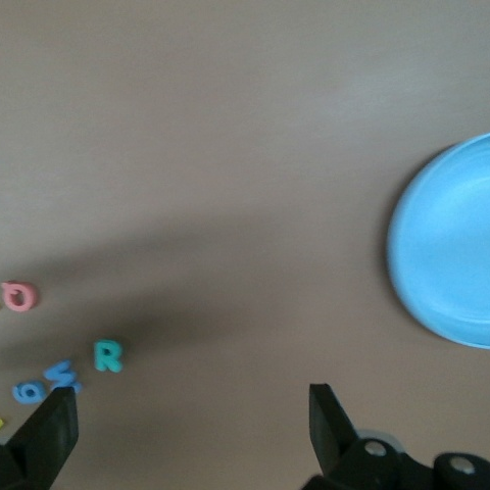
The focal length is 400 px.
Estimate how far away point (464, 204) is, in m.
0.355
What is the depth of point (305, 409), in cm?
41.6
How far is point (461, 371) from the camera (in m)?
0.387
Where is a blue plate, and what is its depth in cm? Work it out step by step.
Position in the image: (466, 237)
Endpoints: (466, 142), (466, 344)
Size in the image = 344 - 142 = 202 px
Real size ≈ 18.2 cm
Distance from the camera = focal length * real size / size in the image = 400 * 18.2 / 202 = 36.0 cm
